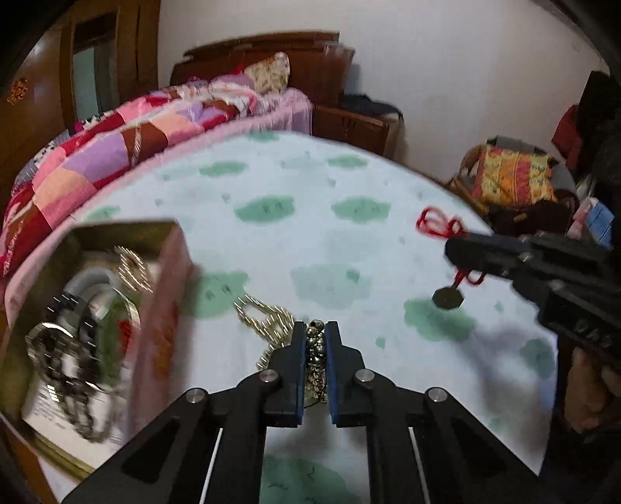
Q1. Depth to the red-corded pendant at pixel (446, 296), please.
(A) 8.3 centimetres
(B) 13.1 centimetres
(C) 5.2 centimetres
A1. (B) 13.1 centimetres

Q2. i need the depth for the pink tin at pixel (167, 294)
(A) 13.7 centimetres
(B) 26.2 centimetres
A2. (A) 13.7 centimetres

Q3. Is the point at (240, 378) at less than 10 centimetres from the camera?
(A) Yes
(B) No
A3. (B) No

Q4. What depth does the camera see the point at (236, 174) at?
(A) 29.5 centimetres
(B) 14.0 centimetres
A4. (A) 29.5 centimetres

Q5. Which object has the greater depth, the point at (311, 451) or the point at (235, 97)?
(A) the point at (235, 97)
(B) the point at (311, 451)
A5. (A) the point at (235, 97)

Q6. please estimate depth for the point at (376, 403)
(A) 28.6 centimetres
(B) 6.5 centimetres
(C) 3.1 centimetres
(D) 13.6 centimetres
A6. (B) 6.5 centimetres

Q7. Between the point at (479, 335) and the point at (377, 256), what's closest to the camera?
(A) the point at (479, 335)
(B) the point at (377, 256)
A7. (A) the point at (479, 335)

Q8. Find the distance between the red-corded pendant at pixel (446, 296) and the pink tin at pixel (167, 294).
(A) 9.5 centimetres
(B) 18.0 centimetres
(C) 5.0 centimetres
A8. (B) 18.0 centimetres

